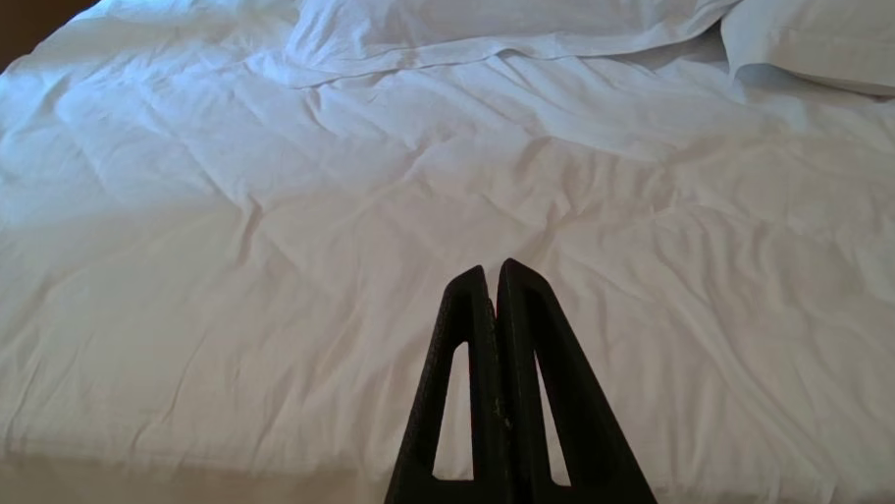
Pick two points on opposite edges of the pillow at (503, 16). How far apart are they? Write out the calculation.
Actual span ≈ 60.7 cm
Endpoints: (300, 16), (719, 16)
Span in pixels = 719 - 300 = 419 px
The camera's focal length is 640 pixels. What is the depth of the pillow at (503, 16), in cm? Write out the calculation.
Distance = focal length × actual span / span in pixels = 640 × 60.7 / 419 = 92.7 cm
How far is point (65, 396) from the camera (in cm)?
51.6
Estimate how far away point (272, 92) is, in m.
0.87
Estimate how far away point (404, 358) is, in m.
0.52
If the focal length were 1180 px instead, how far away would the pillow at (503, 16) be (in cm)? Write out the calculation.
Distance = focal length × actual span / span in pixels = 1180 × 60.7 / 419 = 170.9 cm
